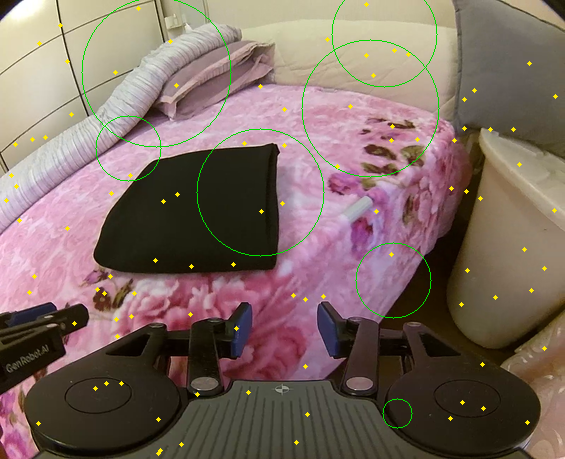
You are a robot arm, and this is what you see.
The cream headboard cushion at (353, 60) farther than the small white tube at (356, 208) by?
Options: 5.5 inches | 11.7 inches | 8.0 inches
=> 11.7 inches
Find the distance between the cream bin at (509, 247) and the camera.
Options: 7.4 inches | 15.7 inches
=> 15.7 inches
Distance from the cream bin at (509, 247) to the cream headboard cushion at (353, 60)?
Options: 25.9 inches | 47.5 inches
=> 25.9 inches
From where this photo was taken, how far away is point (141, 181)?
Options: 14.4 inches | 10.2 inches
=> 14.4 inches
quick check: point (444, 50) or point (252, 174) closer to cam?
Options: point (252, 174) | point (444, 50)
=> point (252, 174)
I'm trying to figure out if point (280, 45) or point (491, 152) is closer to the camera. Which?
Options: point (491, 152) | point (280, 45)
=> point (491, 152)
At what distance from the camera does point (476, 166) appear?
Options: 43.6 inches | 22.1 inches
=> 22.1 inches
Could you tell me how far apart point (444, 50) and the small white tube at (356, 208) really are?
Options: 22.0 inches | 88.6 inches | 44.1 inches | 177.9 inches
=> 22.0 inches
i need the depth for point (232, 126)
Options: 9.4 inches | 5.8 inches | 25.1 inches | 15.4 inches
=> 25.1 inches
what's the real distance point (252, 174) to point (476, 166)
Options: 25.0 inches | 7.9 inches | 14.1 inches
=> 25.0 inches
